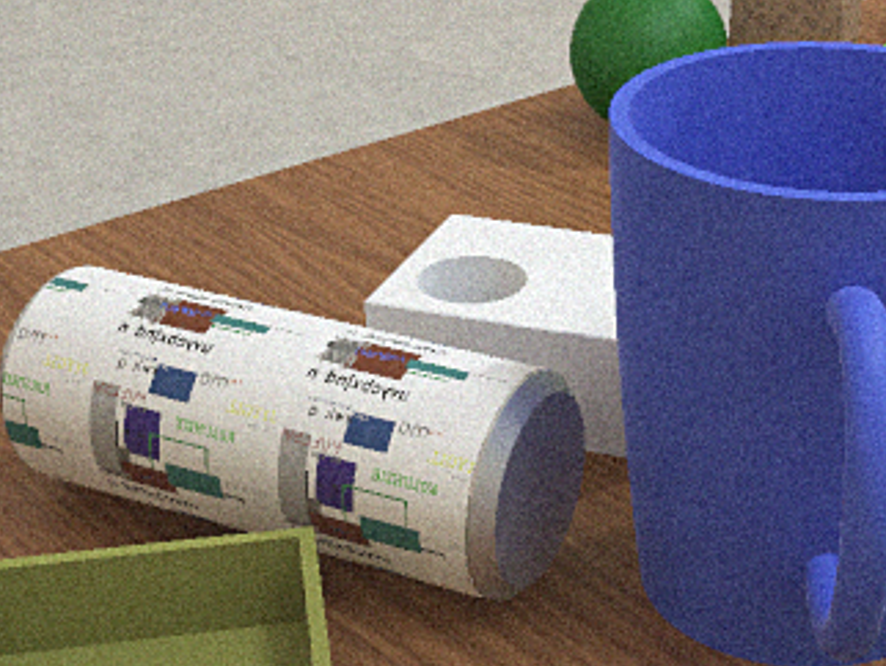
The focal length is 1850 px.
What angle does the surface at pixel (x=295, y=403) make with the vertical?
47°
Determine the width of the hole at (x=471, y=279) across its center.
1.2 in
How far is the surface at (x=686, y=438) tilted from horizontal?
86°
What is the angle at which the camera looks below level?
27°
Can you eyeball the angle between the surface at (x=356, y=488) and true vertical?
14°
